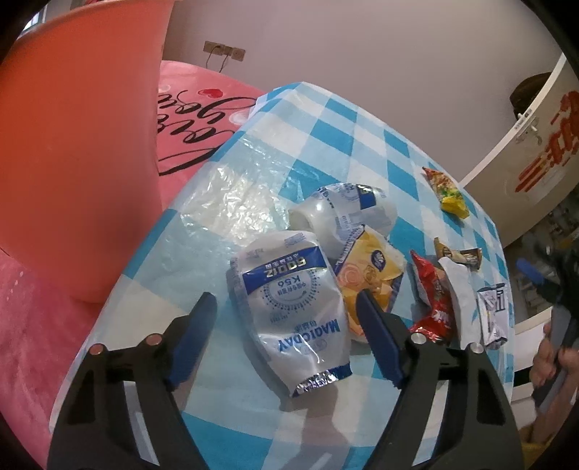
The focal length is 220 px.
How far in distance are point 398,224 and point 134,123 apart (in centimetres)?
24.5

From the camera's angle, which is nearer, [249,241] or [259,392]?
[259,392]

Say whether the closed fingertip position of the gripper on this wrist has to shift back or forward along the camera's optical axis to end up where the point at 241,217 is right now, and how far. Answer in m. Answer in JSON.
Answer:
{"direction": "forward", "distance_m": 0.023}

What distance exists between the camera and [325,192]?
0.163 m

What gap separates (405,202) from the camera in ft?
0.793

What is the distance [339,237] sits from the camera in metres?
0.150

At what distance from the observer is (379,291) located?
141mm

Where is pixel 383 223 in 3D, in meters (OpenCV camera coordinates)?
(0.078, -0.010, 0.168)

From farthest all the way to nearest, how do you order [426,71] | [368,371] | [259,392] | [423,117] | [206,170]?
[423,117]
[426,71]
[206,170]
[368,371]
[259,392]

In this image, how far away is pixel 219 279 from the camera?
0.128m

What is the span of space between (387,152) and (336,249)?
23.2cm

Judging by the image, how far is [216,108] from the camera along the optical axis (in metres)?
0.383

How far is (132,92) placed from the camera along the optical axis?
76 millimetres

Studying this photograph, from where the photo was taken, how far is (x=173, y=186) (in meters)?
0.267

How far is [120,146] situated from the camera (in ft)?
0.298

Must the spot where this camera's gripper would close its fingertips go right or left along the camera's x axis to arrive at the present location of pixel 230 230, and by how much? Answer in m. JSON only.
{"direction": "left", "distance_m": 0.037}

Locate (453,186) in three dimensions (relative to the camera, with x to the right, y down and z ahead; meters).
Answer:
(0.263, -0.078, 0.271)

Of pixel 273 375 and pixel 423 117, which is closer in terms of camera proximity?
pixel 273 375

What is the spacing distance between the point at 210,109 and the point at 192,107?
1.45 inches

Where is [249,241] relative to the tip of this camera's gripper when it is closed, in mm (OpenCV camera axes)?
(-25, -31, 17)

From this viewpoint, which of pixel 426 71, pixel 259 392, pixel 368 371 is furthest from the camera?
pixel 426 71

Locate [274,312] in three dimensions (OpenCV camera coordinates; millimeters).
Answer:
(-6, 39, 110)

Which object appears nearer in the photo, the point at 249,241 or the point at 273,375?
the point at 273,375

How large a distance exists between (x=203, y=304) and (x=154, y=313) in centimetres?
3.8

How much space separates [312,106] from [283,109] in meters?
0.061

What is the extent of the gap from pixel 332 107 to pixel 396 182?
0.162 m

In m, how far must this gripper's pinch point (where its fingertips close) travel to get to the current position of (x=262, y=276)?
0.023
